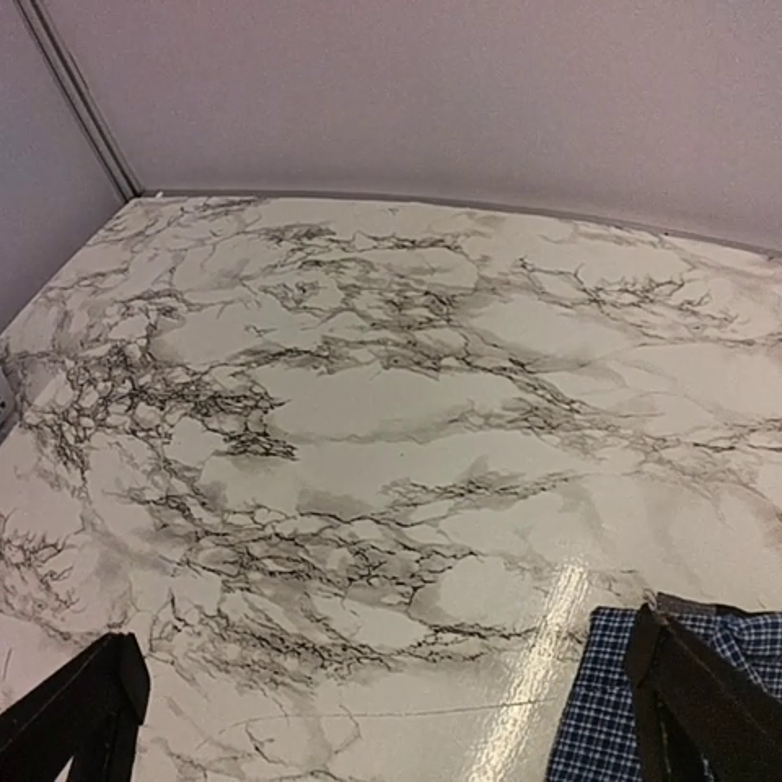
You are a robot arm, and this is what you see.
<question>Before grasping the checked shirt at [776, 672], does the gripper need to go left?</question>
<answer>no</answer>
<question>What's the vertical misalignment between the gripper heading and the checked shirt at [776, 672], seen in the wrist cam?</question>
<answer>down: 11.0cm</answer>
<question>From the fingertips, how far forward (along the gripper axis) is the checked shirt at [776, 672]?</question>
<answer>4.8cm</answer>
